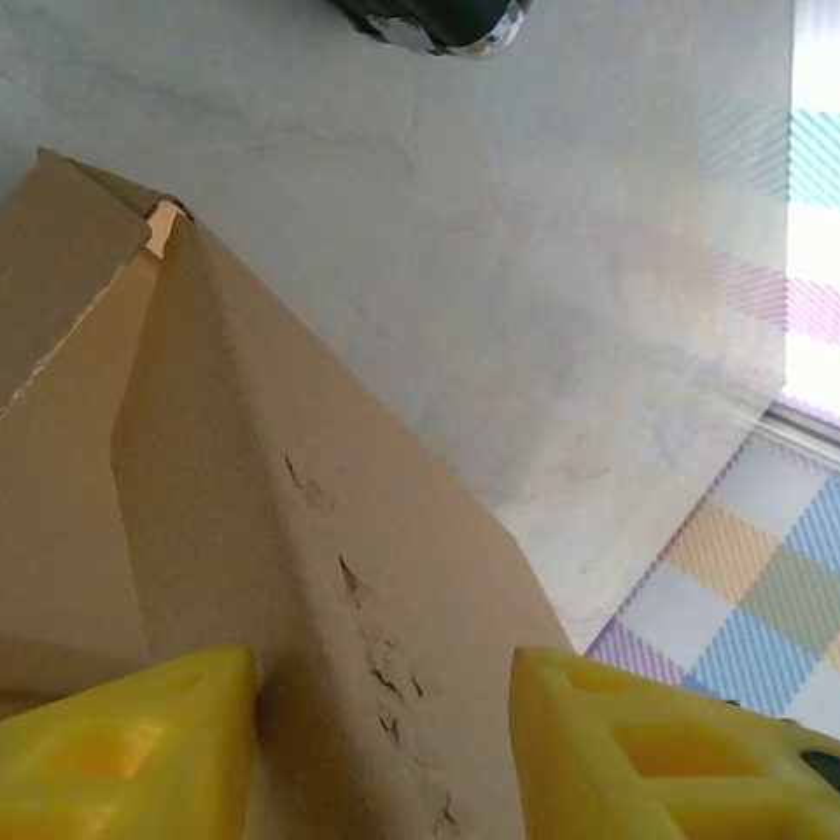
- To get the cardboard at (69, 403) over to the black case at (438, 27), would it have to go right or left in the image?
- right
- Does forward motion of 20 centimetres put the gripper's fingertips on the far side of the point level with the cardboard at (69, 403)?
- yes
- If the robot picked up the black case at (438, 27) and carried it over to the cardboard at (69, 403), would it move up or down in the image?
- down
